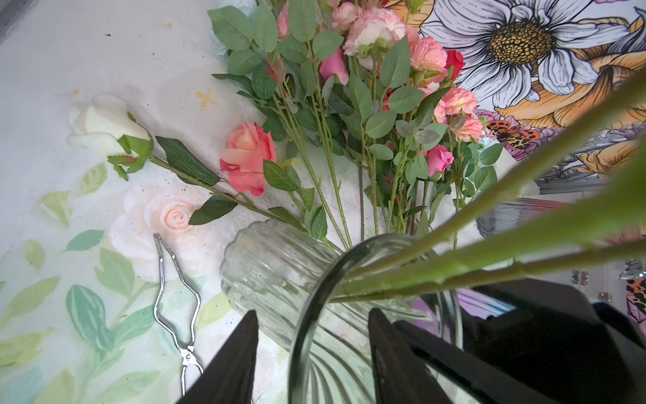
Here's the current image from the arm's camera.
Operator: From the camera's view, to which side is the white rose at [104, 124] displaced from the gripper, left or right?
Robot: left
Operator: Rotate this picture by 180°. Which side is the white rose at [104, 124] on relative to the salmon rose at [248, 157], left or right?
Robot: right
